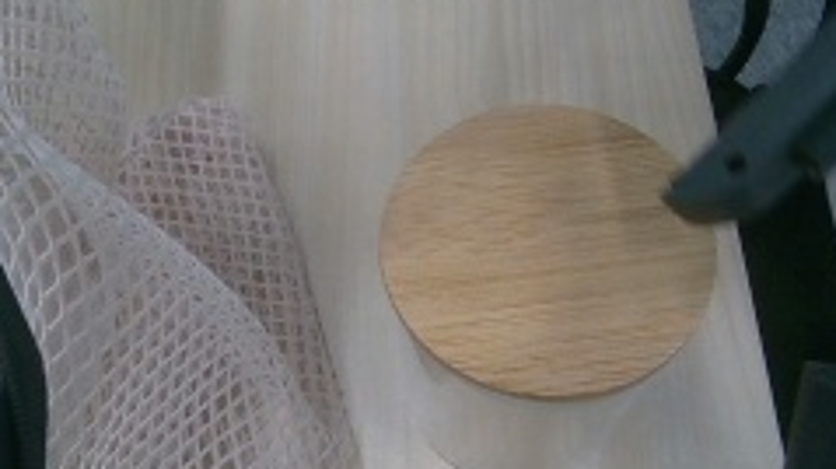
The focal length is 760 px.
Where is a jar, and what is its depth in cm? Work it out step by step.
Location: (547, 250)
Endpoints: (406, 325), (711, 245)
Size in pixels = sqrt((711 - 406)**2 + (325 - 245)**2) = 315 px
Real size ~ 6.2 cm
Distance = focal length * real size / size in pixels = 760 * 6.2 / 315 = 15.0 cm
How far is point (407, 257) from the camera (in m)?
0.16
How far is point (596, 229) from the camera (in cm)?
15.3
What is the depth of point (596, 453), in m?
0.22
